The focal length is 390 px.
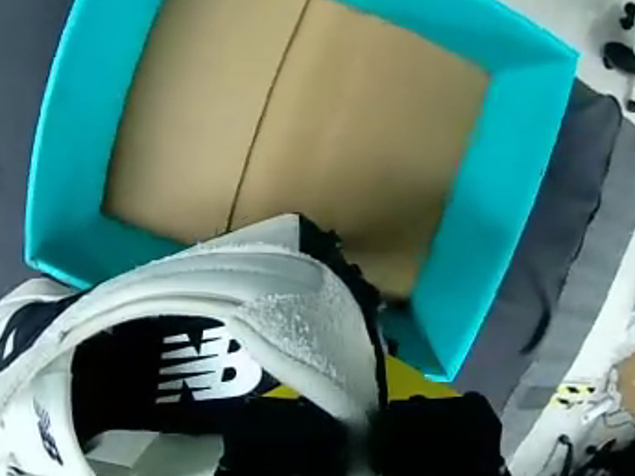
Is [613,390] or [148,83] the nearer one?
[148,83]

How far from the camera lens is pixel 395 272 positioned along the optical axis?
1.353 ft

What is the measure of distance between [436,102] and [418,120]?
0.03 metres

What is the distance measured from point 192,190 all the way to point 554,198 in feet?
1.35

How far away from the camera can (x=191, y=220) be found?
383 mm

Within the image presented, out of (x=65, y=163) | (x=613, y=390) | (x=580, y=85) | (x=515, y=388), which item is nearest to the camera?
(x=65, y=163)

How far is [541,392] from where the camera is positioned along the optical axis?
50.2 cm

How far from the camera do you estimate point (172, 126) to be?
355mm

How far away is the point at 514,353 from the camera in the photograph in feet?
1.54

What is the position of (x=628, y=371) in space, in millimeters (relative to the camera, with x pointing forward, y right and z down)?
(1386, 1513, 708)

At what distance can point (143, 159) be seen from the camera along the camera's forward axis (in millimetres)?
362

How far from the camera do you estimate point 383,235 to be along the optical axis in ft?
1.31

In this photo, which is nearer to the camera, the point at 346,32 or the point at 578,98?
the point at 346,32

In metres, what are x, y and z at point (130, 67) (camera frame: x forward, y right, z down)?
(0.321, -0.188, -0.161)

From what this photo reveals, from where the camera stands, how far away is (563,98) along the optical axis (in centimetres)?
23.8

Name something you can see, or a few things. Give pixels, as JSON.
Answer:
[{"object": "white shoe", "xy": [161, 380]}]

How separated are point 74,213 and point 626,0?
1.87m

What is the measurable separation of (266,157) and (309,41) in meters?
0.12
